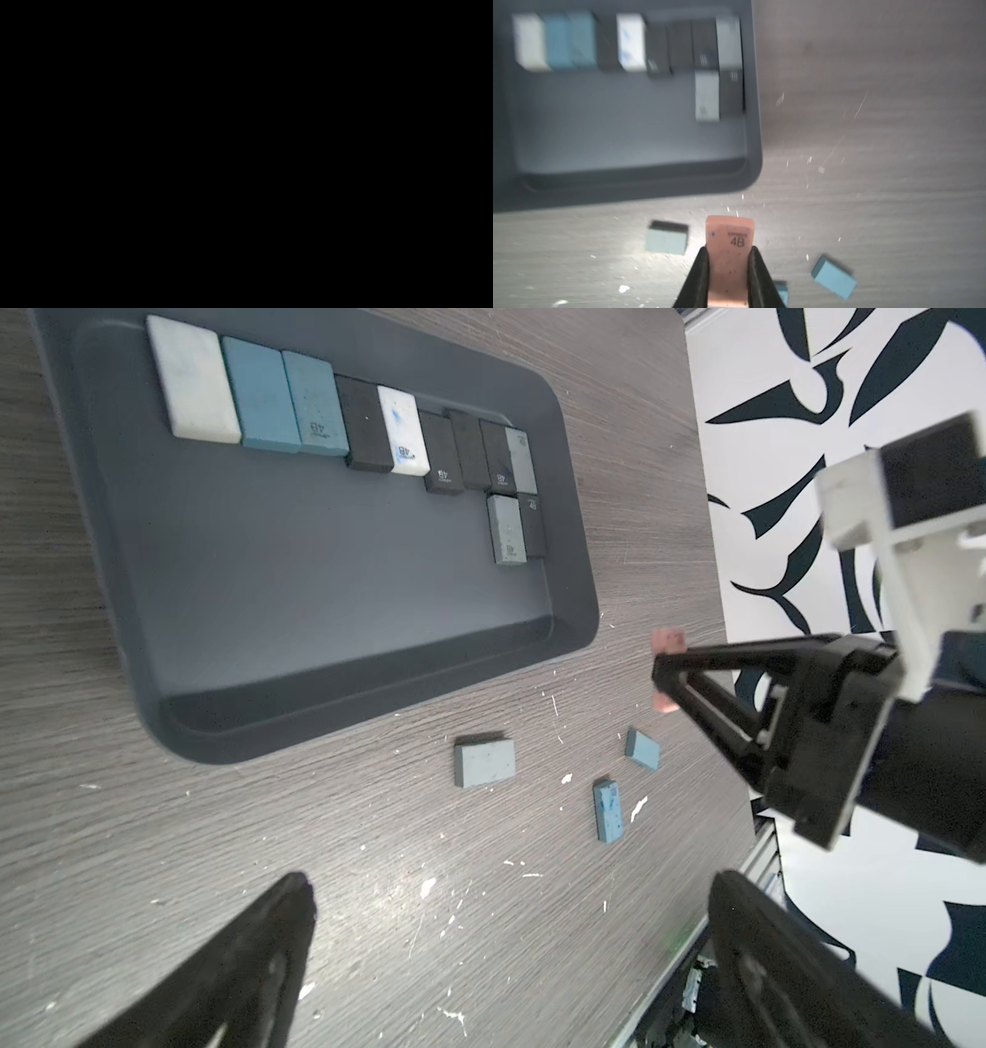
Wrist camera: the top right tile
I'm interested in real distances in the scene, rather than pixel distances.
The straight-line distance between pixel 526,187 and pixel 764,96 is 27.3cm.
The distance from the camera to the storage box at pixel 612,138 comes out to 18.5cm.
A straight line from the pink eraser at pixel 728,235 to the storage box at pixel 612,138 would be 17.8cm long.
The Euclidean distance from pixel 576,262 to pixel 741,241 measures 23.3cm.
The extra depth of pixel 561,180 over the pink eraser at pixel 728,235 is 10.3cm.
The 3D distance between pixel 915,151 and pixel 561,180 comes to 40.3cm.
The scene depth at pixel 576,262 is 19.2cm.
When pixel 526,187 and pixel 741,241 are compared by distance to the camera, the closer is pixel 741,241.
